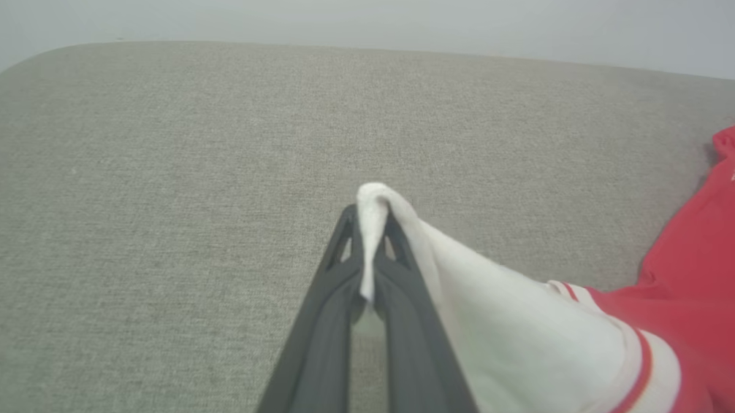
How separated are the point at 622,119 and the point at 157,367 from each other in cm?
40.0

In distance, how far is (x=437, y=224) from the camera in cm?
21.9

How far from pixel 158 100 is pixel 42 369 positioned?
21.7 centimetres

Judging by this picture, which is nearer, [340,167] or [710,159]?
[340,167]

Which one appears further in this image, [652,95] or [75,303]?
[652,95]

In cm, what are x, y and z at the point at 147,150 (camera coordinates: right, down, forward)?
(-15.5, -4.0, 25.3)

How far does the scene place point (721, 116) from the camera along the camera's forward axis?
34.6 centimetres

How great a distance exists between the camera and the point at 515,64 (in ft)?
1.33

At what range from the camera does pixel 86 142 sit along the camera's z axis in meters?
0.26

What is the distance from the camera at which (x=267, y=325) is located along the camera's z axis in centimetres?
17.8

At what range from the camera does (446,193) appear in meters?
0.24

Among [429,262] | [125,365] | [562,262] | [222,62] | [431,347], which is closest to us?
[431,347]

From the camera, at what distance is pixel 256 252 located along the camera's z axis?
20.1 centimetres

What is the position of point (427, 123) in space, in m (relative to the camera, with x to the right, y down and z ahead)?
(0.049, -0.069, 0.291)

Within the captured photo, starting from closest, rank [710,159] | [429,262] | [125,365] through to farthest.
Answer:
1. [429,262]
2. [125,365]
3. [710,159]

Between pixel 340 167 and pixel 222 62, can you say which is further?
pixel 222 62

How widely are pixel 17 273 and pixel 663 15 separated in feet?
2.79

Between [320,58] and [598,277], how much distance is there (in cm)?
33.1

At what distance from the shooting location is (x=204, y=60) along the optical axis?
36.6 centimetres

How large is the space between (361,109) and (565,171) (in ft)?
0.56

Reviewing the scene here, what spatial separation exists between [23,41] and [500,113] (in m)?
0.76

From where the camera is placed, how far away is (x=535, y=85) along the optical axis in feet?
1.19

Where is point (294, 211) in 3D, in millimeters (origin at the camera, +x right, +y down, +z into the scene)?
(-45, 3, 221)
